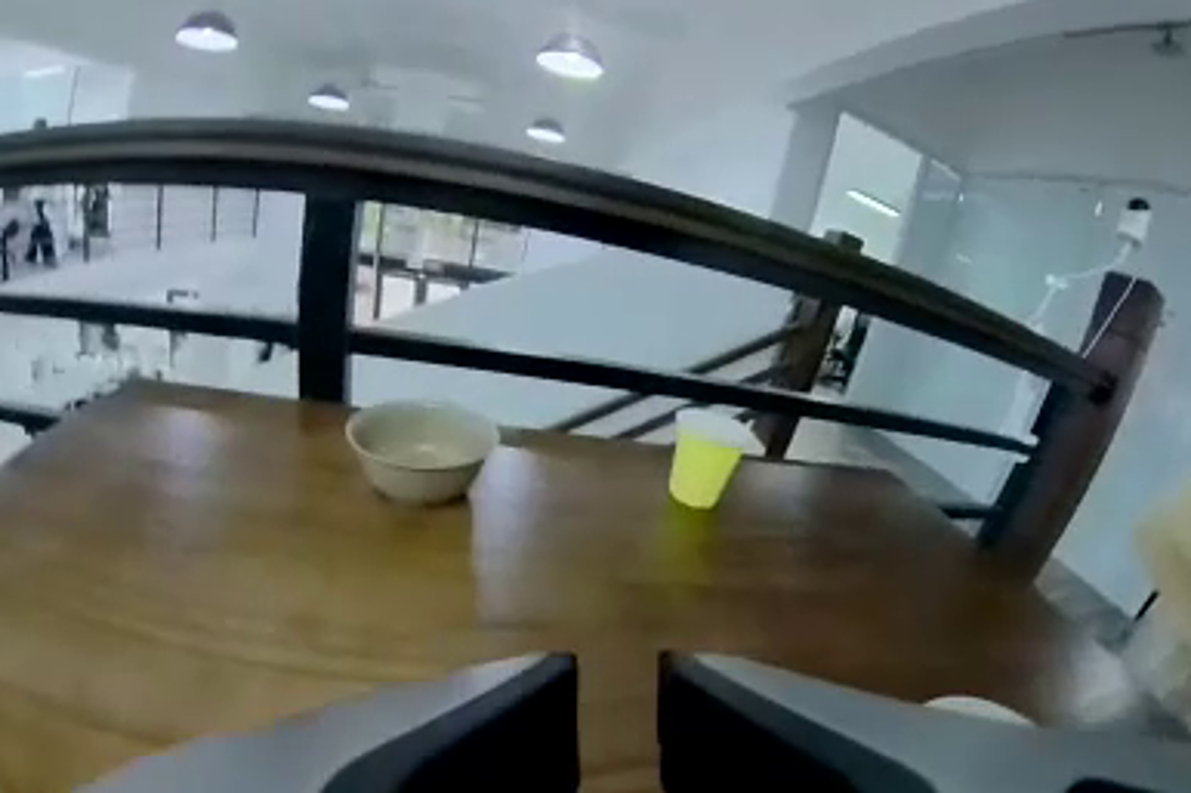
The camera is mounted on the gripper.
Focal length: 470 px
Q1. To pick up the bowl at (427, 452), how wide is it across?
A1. 11.1cm.

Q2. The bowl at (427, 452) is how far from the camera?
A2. 40.9cm.

